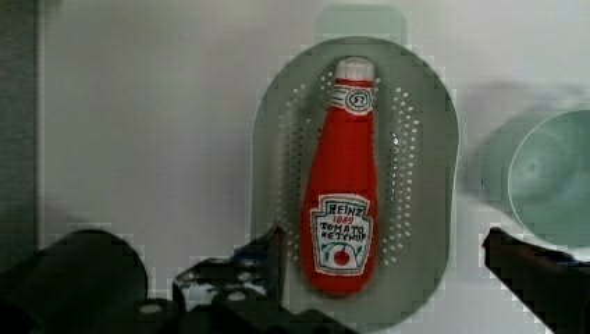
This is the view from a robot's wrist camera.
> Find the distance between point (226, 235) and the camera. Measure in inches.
From the viewpoint of this photo, point (226, 235) is 15.6 inches away.
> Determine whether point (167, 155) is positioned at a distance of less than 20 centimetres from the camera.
No.
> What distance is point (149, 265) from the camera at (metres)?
Point (149, 265) sits 0.395 metres from the camera.
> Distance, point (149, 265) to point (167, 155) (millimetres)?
The actual distance between point (149, 265) and point (167, 155) is close to 102 millimetres.
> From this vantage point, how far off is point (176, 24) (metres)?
The camera is separated from point (176, 24) by 0.401 metres.
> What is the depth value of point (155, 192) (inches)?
Along the camera's viewing axis, point (155, 192) is 15.8 inches out.
